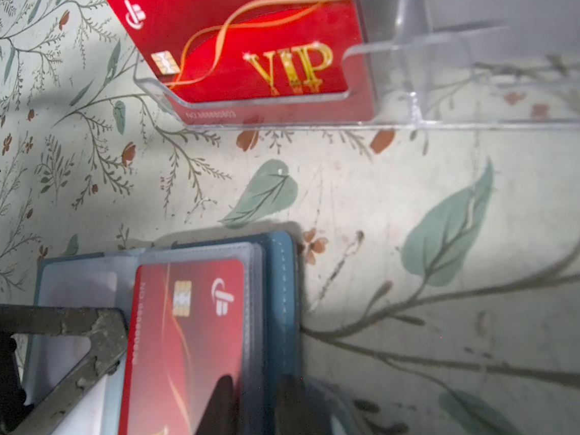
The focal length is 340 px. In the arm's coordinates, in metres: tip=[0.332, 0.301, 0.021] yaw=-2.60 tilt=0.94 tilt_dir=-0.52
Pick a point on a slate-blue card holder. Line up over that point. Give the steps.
Slate-blue card holder: pixel (277, 304)
Where the gripper would land: (257, 396)
Error right in the picture ≈ 0.004 m
Error up in the picture ≈ 0.023 m
Picture right, in the arm's axes = (cos(yaw), sin(yaw)) = (cos(-2.60), sin(-2.60)) = (-0.857, -0.516)
Picture up, in the arm's axes = (-sin(yaw), cos(yaw)) = (0.516, -0.857)
Move = error right * picture right + error up * picture up = 0.004 * (-0.857, -0.516) + 0.023 * (0.516, -0.857) = (0.008, -0.022) m
Goal = tip + move = (0.332, 0.301) + (0.008, -0.022) = (0.340, 0.279) m
Distance to move = sqrt(0.008^2 + (-0.022)^2) = 0.023 m
Lined up to begin with (within 0.02 m)? 0.023 >= 0.02, so no
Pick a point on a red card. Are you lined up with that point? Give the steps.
Red card: pixel (180, 353)
Where the gripper would land: (257, 396)
Error right in the picture ≈ -0.028 m
Error up in the picture ≈ 0.009 m
Picture right, in the arm's axes = (cos(yaw), sin(yaw)) = (cos(-2.60), sin(-2.60)) = (-0.857, -0.516)
Picture up, in the arm's axes = (-sin(yaw), cos(yaw)) = (0.516, -0.857)
Move = error right * picture right + error up * picture up = -0.028 * (-0.857, -0.516) + 0.009 * (0.516, -0.857) = (0.029, 0.007) m
Goal = tip + move = (0.332, 0.301) + (0.029, 0.007) = (0.361, 0.308) m
Distance to move = sqrt(0.029^2 + 0.007^2) = 0.030 m
Lined up (within 0.02 m)? 0.030 >= 0.02, so no
